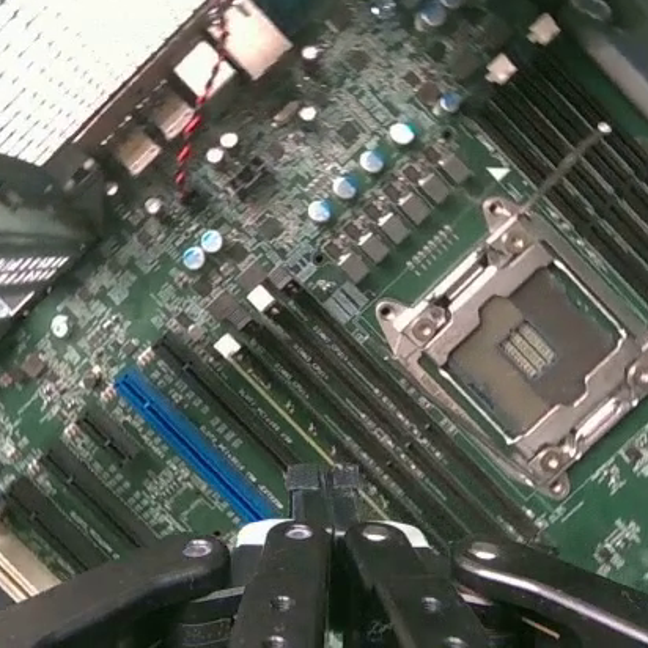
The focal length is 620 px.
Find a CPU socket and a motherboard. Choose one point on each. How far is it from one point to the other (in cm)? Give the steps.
CPU socket: pixel (522, 345), depth ≈ 23.5 cm
Motherboard: pixel (438, 271), depth ≈ 23.5 cm
Offset across the image ≈ 4.3 cm
Depth offset = 23.5 − 23.5 = 0.0 cm
Total distance = √(offset across the image² + depth offset²) = √(4.3² + 0.0²) = 4.3 cm
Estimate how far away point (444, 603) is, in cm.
8.0
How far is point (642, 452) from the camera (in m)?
0.237
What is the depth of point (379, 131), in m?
0.233
